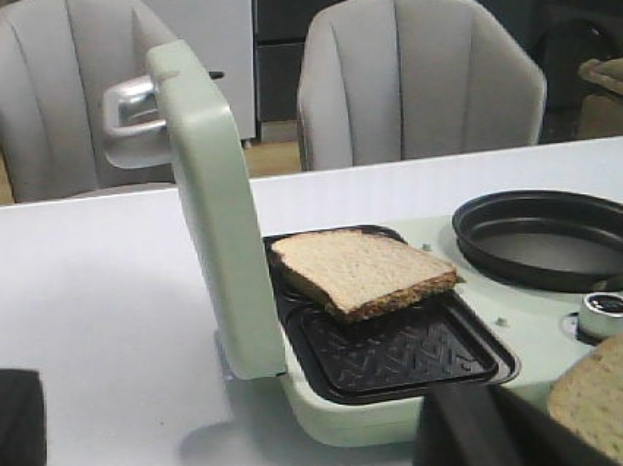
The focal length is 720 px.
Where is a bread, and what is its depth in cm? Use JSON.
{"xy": [359, 273], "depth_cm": 54.7}
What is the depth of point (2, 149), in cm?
158.6
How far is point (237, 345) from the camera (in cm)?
39.4
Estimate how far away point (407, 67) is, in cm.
142.9
